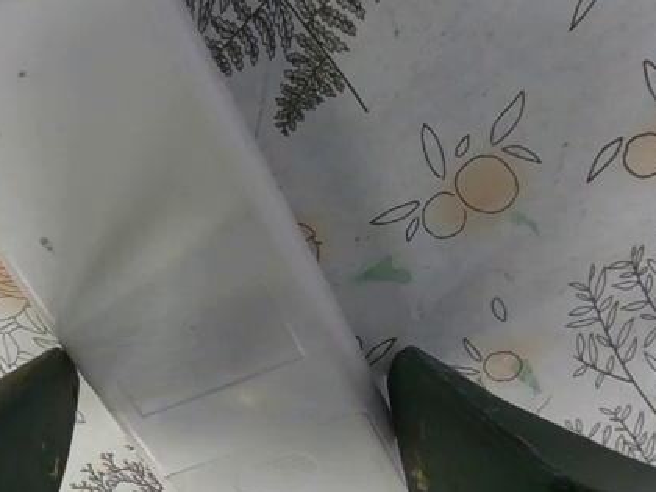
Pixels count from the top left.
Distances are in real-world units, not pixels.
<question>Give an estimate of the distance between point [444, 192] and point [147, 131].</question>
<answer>6.0 cm.</answer>
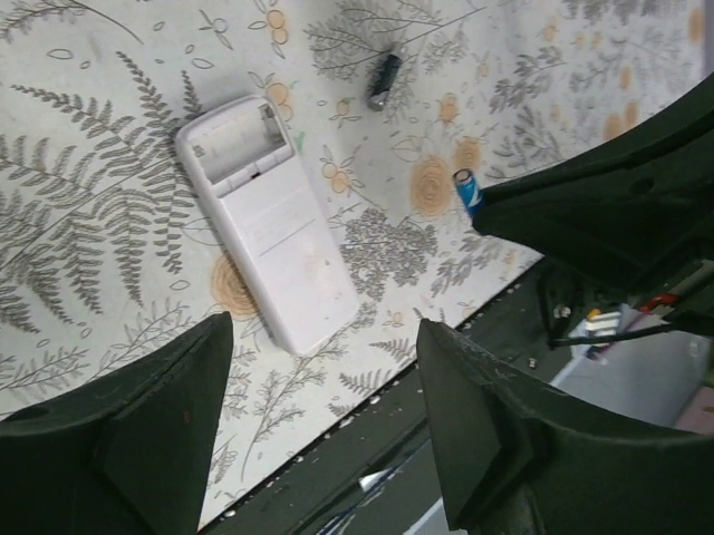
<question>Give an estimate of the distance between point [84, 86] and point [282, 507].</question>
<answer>24.9 cm.</answer>
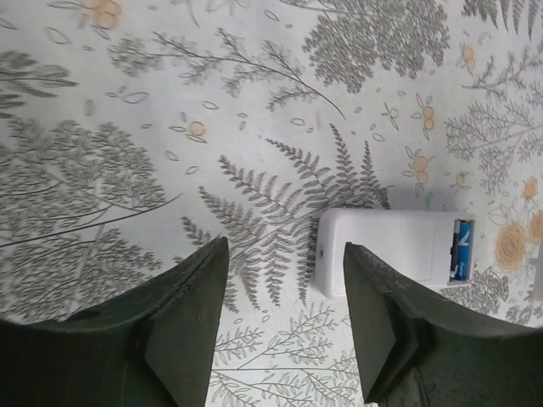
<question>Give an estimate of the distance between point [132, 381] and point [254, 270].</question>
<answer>14.7 cm.</answer>
